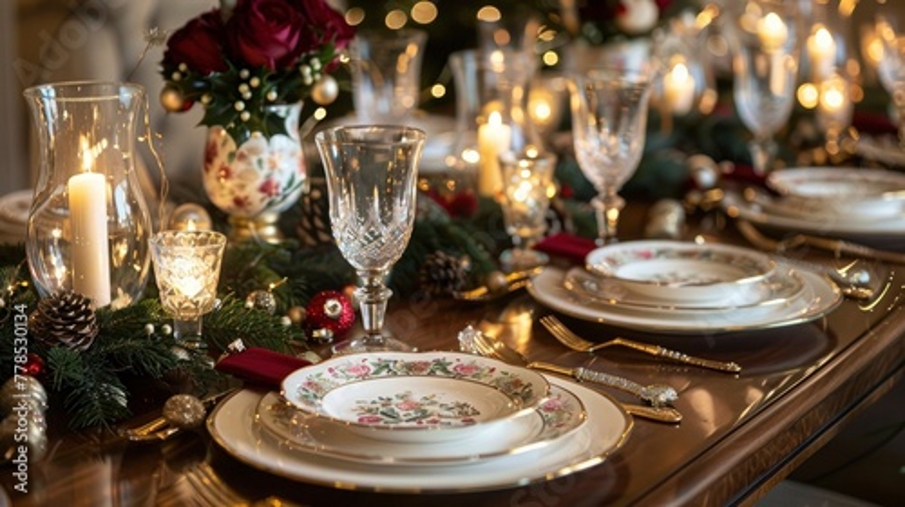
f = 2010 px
**Question:** I'd like the distance from the camera to the tall stemmed glass near (371,212). Answer in feet. Tell me briefly.
**Answer:** Maybe 5.5 ft.

**Question:** Let me know the depth of point (136,223). Answer in feet. Tell me briefly.
**Answer:** Its depth is about 5.6 ft.

**Question:** In terms of distance from the camera, does the floral patterned plate near (455,451) exceed the silver fork near (632,344)? Reply YES or NO.
**Answer:** NO.

**Question:** How much distance separates the camera from point (523,220), in feet? Tell me briefly.
**Answer:** I'd say 6.6 ft.

**Question:** How far back from the lens is point (277,187), in feet? Tell me briefly.
**Answer:** Looks like 6.4 ft.

